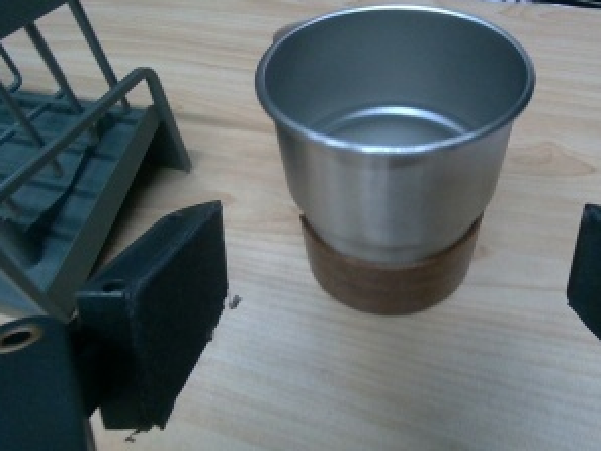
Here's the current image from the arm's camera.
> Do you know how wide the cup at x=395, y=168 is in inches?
2.8
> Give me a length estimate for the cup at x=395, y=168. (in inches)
4.1
